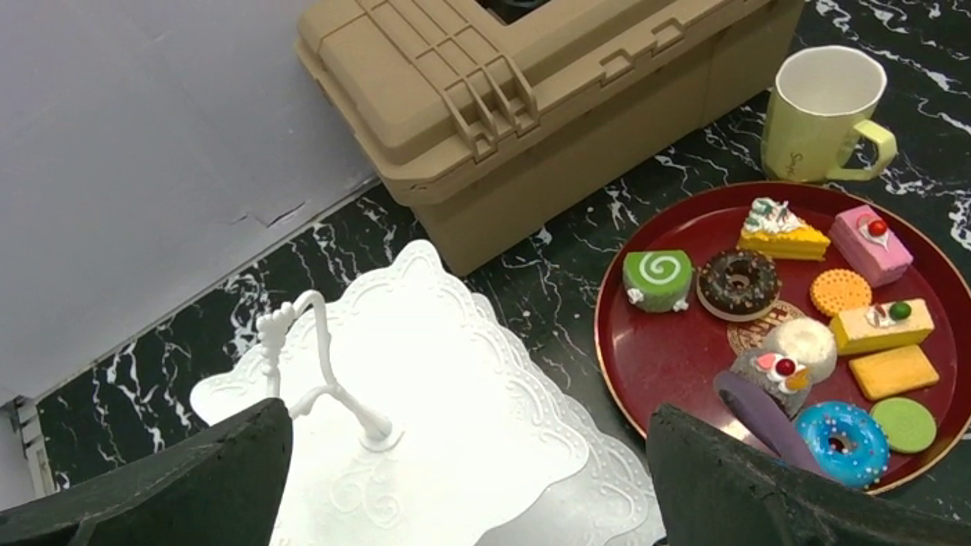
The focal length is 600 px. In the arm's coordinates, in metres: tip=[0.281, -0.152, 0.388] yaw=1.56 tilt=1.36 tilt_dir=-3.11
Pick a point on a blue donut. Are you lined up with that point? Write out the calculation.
Blue donut: pixel (827, 421)
Going straight down, the gripper lands at: (523, 505)
Error right in the image: about 0.209 m
Error up in the image: about 0.098 m
Image right, in the arm's axes = (cos(yaw), sin(yaw)) = (cos(1.56), sin(1.56)) = (0.011, 1.000)
Image up, in the arm's axes = (-sin(yaw), cos(yaw)) = (-1.000, 0.011)
Move = error right * image right + error up * image up = 0.209 * (0.011, 1.000) + 0.098 * (-1.000, 0.011) = (-0.096, 0.210) m
New position = tip + move = (0.281, -0.152) + (-0.096, 0.210) = (0.185, 0.058) m
Distance to move = sqrt((-0.096)^2 + 0.210^2) = 0.231 m
Lined up (within 0.02 m)? 0.231 >= 0.02, so no
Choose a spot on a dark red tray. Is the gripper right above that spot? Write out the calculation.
Dark red tray: pixel (665, 352)
Going straight down, the gripper lands at: (523, 505)
Error right in the image: about 0.103 m
Error up in the image: about 0.183 m
Image right, in the arm's axes = (cos(yaw), sin(yaw)) = (cos(1.56), sin(1.56)) = (0.011, 1.000)
Image up, in the arm's axes = (-sin(yaw), cos(yaw)) = (-1.000, 0.011)
Move = error right * image right + error up * image up = 0.103 * (0.011, 1.000) + 0.183 * (-1.000, 0.011) = (-0.182, 0.105) m
New position = tip + move = (0.281, -0.152) + (-0.182, 0.105) = (0.099, -0.047) m
Distance to move = sqrt((-0.182)^2 + 0.105^2) = 0.210 m
Lined up (within 0.02 m)? 0.210 >= 0.02, so no
